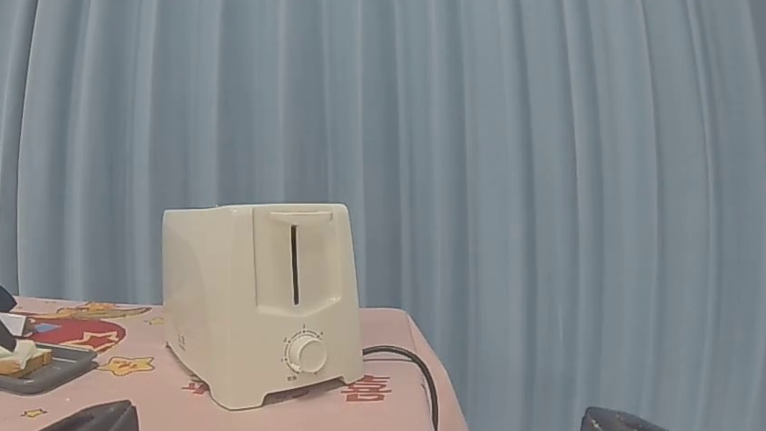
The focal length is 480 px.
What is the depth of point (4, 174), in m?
1.263
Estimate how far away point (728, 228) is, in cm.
119.6
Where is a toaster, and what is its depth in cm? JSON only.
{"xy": [257, 279], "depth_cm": 36.3}
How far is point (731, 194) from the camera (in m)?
1.200
